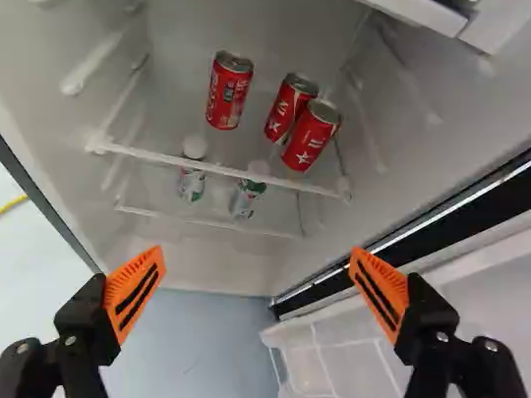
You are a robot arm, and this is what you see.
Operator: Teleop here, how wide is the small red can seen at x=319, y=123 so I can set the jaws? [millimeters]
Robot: 51
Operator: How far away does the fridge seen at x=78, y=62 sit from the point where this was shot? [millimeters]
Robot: 249
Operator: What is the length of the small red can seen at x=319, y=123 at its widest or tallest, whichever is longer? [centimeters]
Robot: 10.9
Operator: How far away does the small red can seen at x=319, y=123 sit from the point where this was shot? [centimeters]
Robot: 31.6
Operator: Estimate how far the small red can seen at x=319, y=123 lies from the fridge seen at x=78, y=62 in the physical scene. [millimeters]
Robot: 289
